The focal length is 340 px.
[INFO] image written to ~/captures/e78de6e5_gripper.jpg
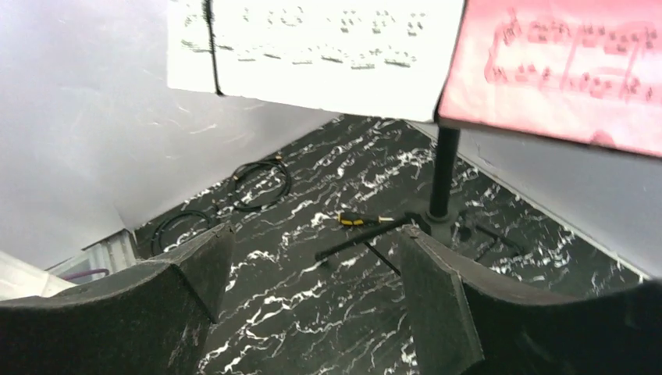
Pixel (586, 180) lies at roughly 57.7 centimetres from the camera.
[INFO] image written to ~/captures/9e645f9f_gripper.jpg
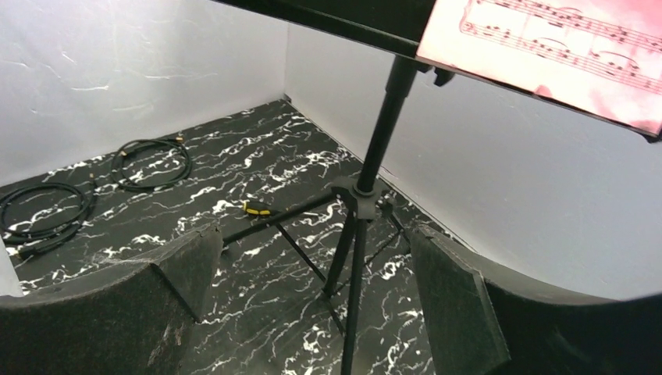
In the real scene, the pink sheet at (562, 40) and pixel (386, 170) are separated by 63.9 centimetres, point to point.
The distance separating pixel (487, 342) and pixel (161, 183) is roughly 71.5 centimetres.
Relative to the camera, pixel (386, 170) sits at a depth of 82.7 centimetres.
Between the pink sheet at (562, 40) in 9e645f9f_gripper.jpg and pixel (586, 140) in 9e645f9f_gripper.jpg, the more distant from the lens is pixel (586, 140) in 9e645f9f_gripper.jpg.
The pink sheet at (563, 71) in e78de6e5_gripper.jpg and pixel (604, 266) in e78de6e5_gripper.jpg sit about 57.1 centimetres from each other.
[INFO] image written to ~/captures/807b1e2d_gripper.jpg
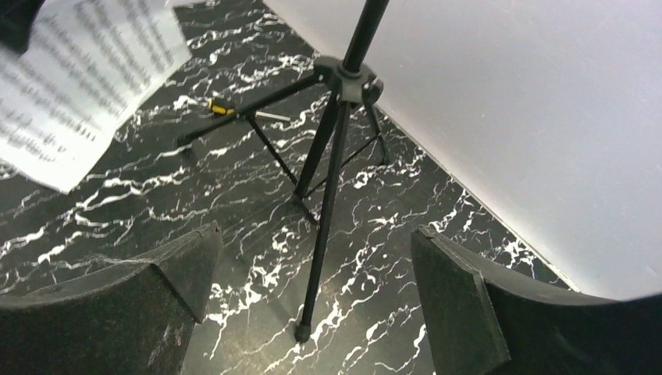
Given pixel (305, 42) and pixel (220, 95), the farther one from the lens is pixel (305, 42).
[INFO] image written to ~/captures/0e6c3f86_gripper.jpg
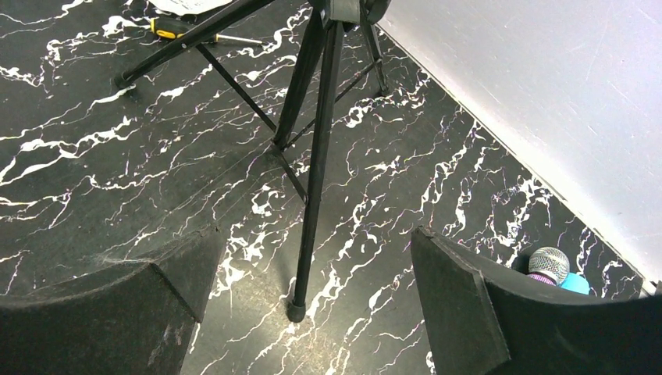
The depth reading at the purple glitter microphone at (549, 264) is 47.3 centimetres.
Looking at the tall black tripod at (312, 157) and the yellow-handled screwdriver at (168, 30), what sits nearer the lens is the tall black tripod.
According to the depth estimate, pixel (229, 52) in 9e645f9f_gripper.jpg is 78.8 centimetres from the camera.
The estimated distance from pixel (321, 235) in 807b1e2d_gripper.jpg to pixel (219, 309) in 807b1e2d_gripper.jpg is 17.5 centimetres.
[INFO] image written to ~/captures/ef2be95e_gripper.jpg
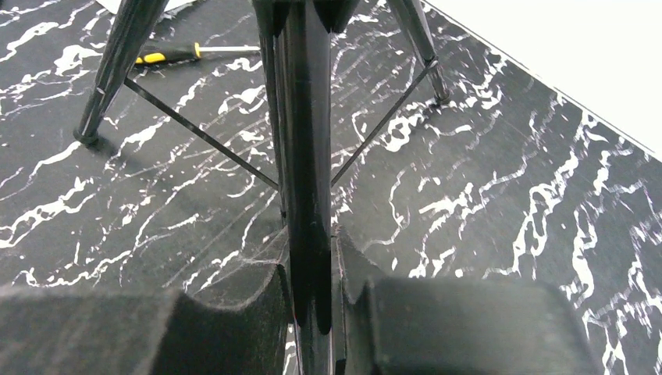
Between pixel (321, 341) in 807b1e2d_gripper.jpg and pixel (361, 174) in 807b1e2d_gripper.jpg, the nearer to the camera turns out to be pixel (321, 341) in 807b1e2d_gripper.jpg.
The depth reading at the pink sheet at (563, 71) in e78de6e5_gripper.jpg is 15.7 centimetres.
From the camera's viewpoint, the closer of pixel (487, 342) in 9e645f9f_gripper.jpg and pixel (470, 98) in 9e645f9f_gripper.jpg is pixel (487, 342) in 9e645f9f_gripper.jpg.
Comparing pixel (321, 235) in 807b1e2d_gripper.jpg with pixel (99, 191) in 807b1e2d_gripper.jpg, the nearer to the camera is pixel (321, 235) in 807b1e2d_gripper.jpg.
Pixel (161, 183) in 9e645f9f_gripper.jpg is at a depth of 68.2 centimetres.
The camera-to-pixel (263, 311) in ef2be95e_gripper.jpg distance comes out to 6.1 centimetres.
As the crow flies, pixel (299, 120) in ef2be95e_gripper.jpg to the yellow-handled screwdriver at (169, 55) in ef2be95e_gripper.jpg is 33.2 centimetres.
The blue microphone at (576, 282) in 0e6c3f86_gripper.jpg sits 49.0 centimetres from the camera.
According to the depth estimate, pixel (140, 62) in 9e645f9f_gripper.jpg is 66.0 centimetres from the camera.
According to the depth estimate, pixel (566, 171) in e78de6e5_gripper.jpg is 59.8 centimetres from the camera.
